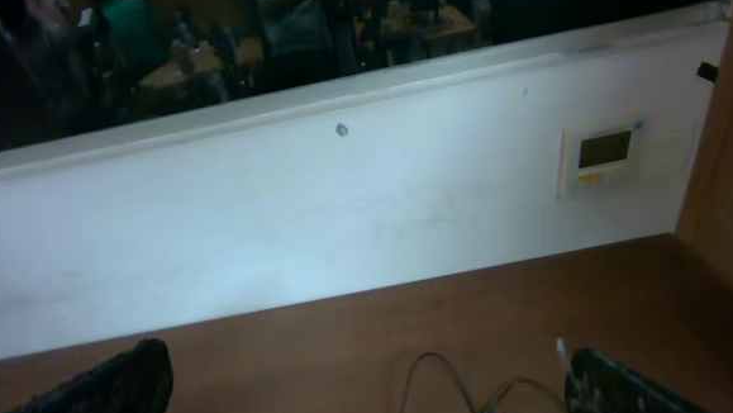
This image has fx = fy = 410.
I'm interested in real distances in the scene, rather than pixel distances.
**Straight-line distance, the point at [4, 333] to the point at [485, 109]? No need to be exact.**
98 cm

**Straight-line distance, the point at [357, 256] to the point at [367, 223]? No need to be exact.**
8 cm

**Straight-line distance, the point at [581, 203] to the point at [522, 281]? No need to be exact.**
18 cm

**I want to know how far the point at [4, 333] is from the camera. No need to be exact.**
80 cm

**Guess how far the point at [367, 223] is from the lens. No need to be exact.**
72 cm

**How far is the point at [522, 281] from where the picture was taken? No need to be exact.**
74 cm

